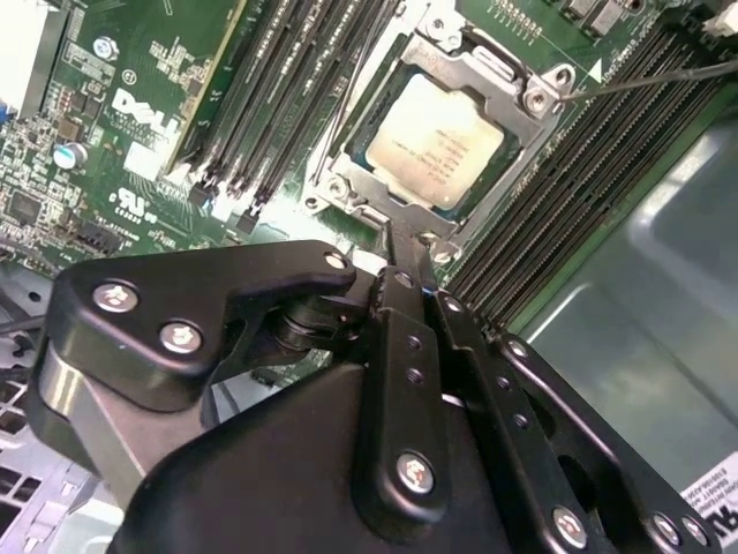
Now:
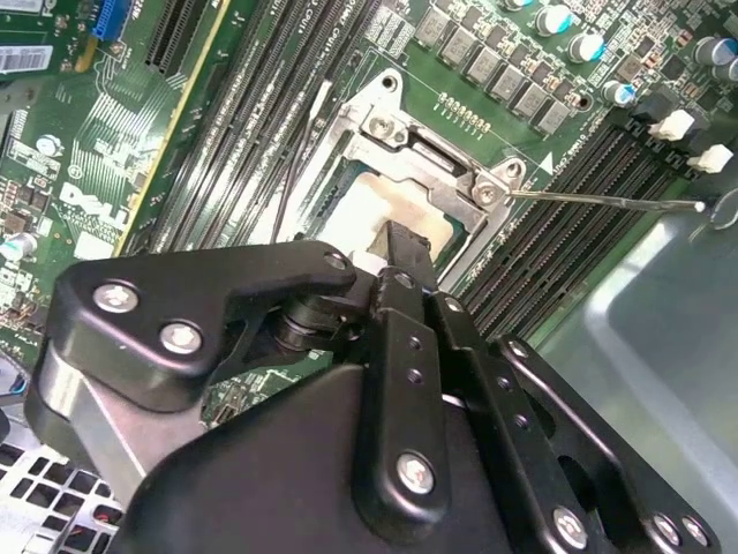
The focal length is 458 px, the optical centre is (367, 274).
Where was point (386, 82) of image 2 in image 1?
out of view
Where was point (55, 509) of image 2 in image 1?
hidden
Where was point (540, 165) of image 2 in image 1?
[589, 73]
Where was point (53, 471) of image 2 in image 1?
hidden
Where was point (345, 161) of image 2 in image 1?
[401, 65]
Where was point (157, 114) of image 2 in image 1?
[213, 16]
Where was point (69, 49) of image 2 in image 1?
out of view
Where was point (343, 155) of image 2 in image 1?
[400, 58]
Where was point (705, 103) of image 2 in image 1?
out of view
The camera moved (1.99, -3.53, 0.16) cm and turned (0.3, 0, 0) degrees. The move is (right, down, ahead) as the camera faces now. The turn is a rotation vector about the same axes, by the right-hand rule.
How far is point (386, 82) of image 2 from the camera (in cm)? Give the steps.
Match in image 1: out of view, so can't triangulate
Depth ≈ 16.0 cm
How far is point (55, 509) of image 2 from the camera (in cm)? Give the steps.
Match in image 1: hidden, so can't triangulate
Depth ≈ 23.2 cm
